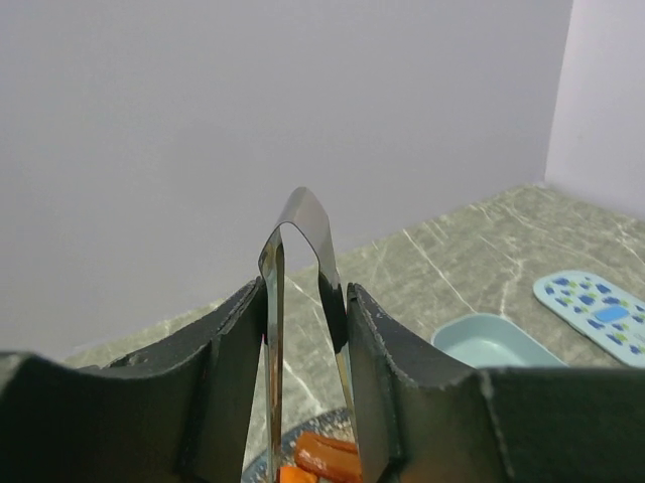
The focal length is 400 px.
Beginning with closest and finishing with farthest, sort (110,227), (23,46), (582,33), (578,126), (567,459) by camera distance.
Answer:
(567,459) → (23,46) → (110,227) → (582,33) → (578,126)

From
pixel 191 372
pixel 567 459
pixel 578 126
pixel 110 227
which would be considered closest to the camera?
pixel 567 459

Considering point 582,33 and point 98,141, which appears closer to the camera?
point 98,141

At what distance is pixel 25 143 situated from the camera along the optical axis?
437mm

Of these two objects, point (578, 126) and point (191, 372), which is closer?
point (191, 372)

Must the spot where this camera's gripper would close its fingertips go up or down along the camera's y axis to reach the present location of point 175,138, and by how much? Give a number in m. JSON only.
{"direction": "up", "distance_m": 0.153}

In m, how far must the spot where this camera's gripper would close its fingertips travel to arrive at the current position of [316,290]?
0.457

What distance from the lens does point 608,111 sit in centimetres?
69.9

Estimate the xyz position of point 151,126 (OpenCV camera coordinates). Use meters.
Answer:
(-0.210, -0.146, 0.486)

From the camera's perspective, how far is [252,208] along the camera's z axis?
0.587m

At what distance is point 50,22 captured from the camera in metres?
0.407

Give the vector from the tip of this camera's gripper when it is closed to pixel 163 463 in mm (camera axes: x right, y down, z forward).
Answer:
(-19, 17, -87)

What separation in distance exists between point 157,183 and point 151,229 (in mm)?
65

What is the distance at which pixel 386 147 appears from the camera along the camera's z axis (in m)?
0.649

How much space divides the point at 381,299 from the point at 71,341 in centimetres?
43.8

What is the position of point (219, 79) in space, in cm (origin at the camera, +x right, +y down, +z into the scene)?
(-12.9, -20.9, 49.8)

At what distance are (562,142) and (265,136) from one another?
2.038 ft

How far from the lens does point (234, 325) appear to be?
0.099 m

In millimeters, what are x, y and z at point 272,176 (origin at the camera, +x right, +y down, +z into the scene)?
(-71, -99, 582)

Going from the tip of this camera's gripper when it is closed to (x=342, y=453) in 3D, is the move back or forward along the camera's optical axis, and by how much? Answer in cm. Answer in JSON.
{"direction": "forward", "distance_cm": 19.2}

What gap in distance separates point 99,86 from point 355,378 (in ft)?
1.577

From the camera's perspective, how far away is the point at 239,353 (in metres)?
0.103

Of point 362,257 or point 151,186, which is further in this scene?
point 362,257

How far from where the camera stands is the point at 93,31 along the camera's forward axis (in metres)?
0.424

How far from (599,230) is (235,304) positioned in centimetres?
72.3

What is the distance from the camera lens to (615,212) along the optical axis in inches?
27.30

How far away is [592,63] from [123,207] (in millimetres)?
813
